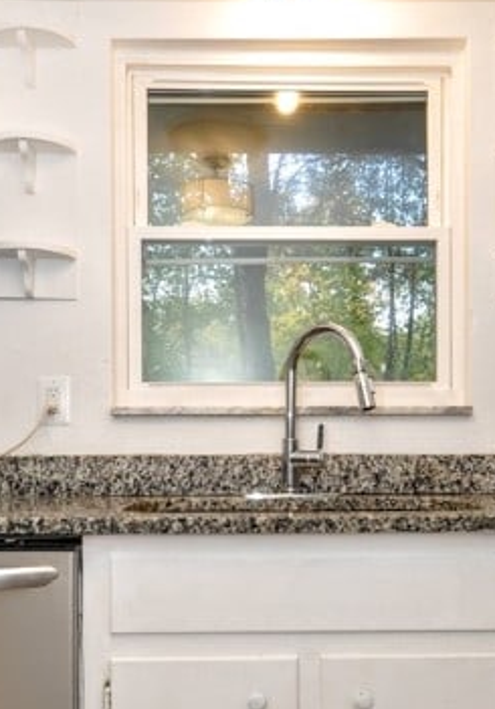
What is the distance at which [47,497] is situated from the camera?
1.98m

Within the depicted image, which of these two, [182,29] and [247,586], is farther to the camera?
[182,29]

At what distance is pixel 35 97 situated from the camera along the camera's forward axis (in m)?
2.09

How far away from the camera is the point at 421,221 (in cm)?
218

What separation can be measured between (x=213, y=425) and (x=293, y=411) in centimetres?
22

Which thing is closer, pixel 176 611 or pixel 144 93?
pixel 176 611

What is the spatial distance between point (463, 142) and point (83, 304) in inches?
40.9

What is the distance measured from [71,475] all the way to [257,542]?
0.69 m

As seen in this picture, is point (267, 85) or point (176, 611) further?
point (267, 85)

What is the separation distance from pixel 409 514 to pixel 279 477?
22.1 inches

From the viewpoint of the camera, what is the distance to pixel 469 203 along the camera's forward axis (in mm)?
2117

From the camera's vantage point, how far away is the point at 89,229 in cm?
208

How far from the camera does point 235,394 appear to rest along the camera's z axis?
210 centimetres

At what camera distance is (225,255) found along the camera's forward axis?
215 centimetres

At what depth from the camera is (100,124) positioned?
210cm

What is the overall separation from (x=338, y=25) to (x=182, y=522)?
1.31 meters

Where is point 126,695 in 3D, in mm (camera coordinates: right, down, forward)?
(-223, 629, 1464)

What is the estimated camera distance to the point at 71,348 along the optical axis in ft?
6.76

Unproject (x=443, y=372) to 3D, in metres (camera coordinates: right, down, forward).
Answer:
(0.50, 0.05, 2.14)

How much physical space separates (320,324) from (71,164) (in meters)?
0.74

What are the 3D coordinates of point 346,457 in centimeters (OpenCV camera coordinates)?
(25, 26, 204)
